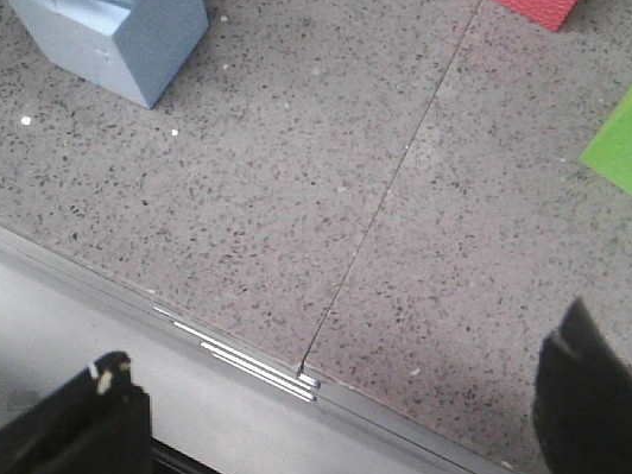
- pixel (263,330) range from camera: 26 cm
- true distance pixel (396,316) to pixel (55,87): 21 cm
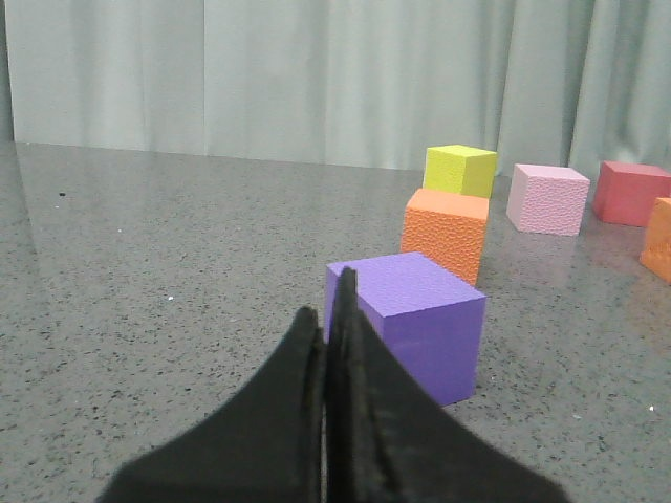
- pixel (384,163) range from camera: 78 cm
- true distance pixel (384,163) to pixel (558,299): 43 cm
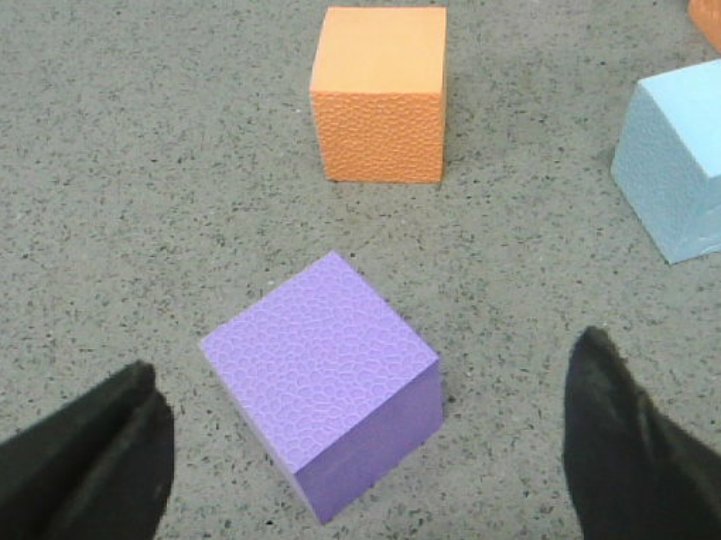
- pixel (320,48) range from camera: 32 cm
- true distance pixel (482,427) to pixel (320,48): 18 cm
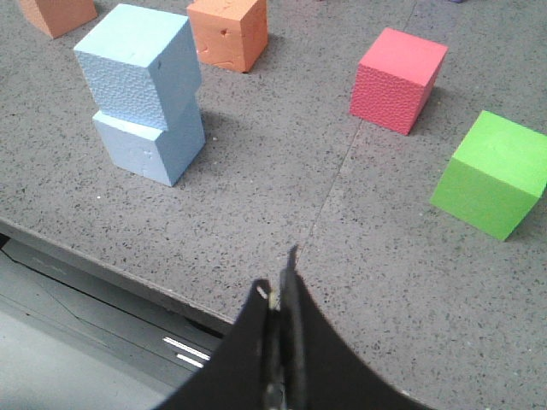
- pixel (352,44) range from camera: 48 cm
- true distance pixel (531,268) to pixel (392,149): 15 cm
